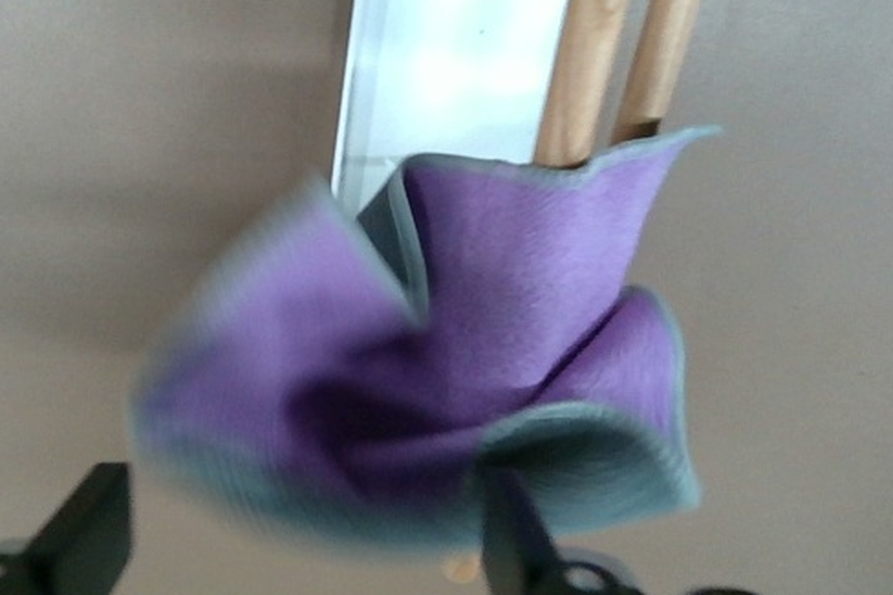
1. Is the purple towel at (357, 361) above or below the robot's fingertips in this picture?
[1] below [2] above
2
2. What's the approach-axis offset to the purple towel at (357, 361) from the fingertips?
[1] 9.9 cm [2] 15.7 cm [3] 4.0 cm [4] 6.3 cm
3
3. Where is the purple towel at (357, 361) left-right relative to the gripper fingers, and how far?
Right 1.1 cm.
